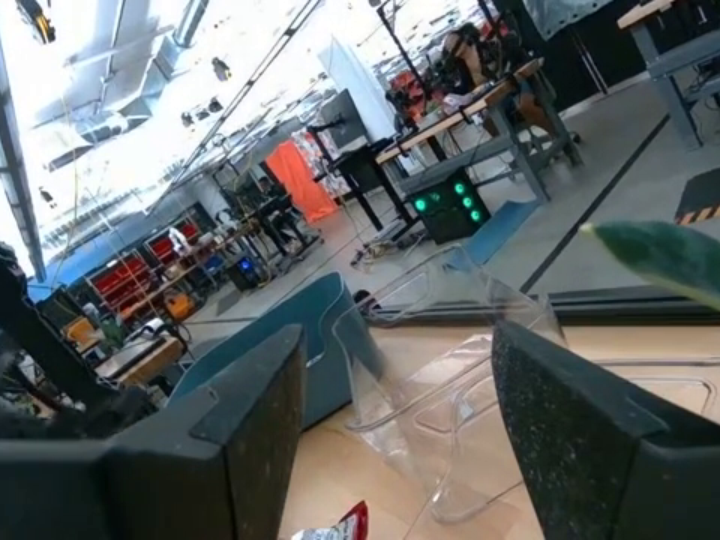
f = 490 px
Operator: From where this photo was taken, how far away is the spot at [689, 206]?
Robot: Somewhere near 2.24 m.
Operator: Estimate the distance that separates the spot at [180, 210] and the spot at [689, 206].
Robot: Close to 4.10 m.
Operator: How far away from the viewer does the spot at [180, 210] sit?
Robot: The depth is 4.72 m.
Operator: Is the distance from the camera to the spot at [474, 65] smaller than the distance from the camera to the spot at [282, 461]? True or false?
Robot: false
Operator: What's the distance from my viewpoint to the spot at [164, 260]?
Robot: It's about 4.66 m away.
Operator: Identify the one closer to the camera: the spot at [197, 215] or the spot at [528, 510].
Robot: Pretty sure it's the spot at [528, 510].
Operator: need distance the spot at [164, 260] to the spot at [197, 215]
Robot: Around 0.54 m.
